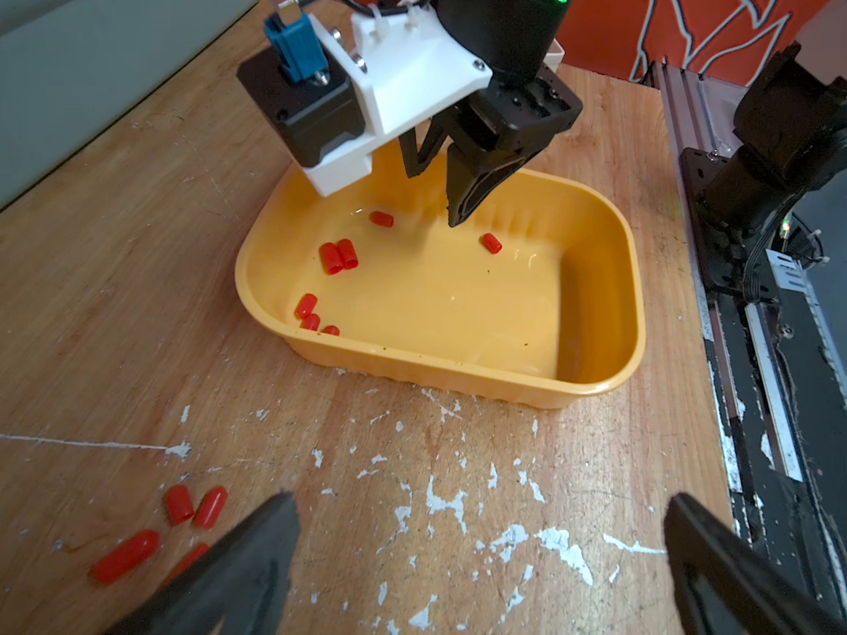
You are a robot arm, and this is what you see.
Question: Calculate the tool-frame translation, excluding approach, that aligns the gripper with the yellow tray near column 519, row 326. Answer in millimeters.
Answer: Right: 35 mm / down: 60 mm.

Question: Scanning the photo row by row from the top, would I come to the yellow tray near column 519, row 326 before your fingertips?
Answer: Yes.

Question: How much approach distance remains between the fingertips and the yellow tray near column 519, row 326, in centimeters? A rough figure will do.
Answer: ~19 cm.

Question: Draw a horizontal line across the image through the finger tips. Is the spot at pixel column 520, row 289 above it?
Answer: Yes.

